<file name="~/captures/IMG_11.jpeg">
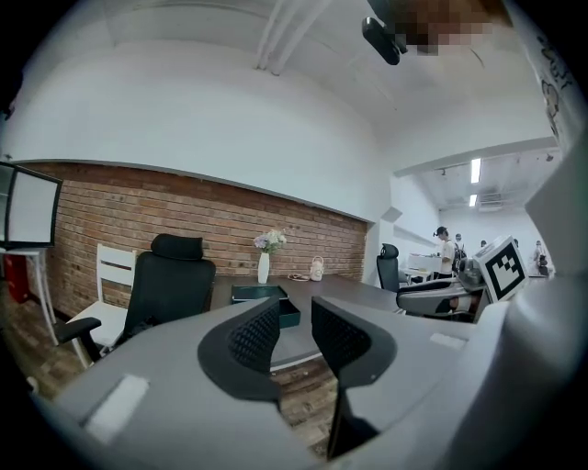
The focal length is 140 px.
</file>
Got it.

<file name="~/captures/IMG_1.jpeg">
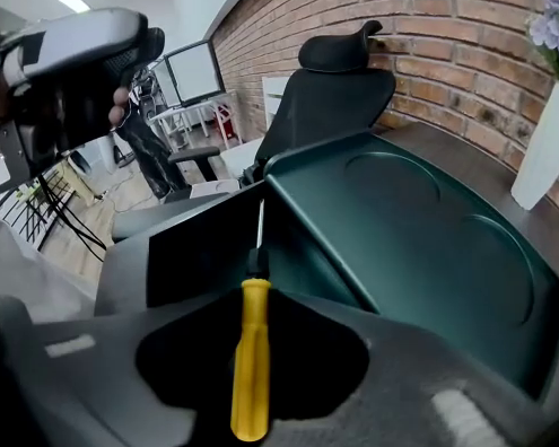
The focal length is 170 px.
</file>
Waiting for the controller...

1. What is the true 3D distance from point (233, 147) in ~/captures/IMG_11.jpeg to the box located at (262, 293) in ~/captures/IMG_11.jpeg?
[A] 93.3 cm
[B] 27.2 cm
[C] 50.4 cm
A
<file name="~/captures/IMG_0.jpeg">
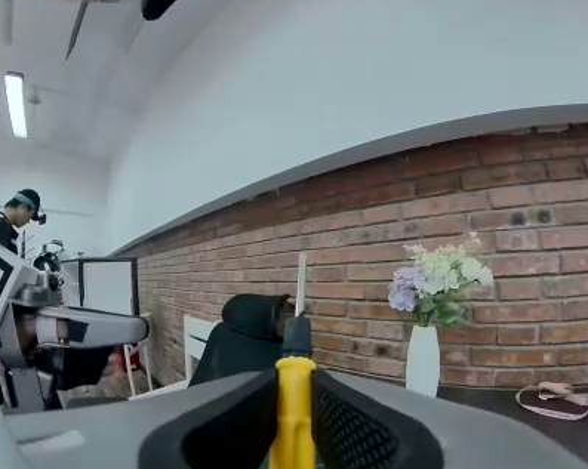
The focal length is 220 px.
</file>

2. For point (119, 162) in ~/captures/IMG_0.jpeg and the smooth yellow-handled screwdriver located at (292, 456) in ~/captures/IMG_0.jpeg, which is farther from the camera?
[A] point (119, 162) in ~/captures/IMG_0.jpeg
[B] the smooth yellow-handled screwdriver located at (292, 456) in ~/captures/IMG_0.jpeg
A
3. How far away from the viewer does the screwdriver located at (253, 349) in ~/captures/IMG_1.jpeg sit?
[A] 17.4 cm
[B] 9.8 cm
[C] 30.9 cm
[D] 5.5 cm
B
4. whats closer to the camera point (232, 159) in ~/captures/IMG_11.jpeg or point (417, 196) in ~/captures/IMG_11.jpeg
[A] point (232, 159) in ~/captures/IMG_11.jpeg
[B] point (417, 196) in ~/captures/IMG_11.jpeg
A
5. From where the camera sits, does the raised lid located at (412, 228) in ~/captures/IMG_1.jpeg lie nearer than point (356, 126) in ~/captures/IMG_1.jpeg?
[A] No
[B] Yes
B
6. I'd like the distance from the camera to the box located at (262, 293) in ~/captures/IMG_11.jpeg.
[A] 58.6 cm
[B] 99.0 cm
A
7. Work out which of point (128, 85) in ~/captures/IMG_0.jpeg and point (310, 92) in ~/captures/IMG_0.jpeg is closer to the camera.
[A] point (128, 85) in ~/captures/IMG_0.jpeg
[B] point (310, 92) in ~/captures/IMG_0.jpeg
B
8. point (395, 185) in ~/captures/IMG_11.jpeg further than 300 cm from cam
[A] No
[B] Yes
A
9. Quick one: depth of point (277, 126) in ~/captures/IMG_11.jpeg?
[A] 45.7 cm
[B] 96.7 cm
B
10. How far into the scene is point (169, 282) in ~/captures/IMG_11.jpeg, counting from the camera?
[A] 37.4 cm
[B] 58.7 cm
B
